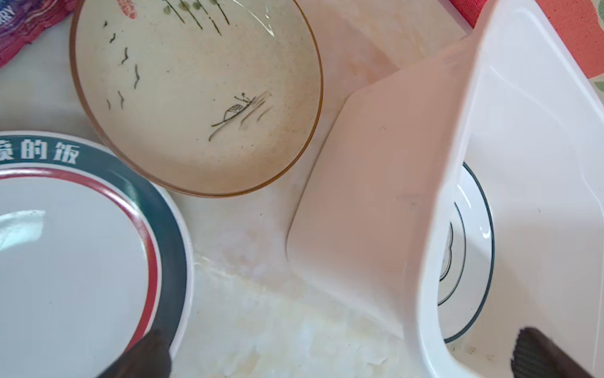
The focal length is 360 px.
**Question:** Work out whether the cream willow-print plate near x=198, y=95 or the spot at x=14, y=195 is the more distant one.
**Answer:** cream willow-print plate near x=198, y=95

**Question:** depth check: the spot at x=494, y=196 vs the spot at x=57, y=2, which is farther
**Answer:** spot at x=494, y=196

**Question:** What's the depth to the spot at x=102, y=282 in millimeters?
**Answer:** 256

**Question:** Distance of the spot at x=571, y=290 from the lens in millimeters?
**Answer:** 373

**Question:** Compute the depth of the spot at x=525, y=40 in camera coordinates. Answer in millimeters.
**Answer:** 232

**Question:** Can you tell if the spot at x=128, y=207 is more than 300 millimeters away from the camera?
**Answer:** no

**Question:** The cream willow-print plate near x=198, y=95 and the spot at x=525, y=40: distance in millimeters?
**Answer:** 245

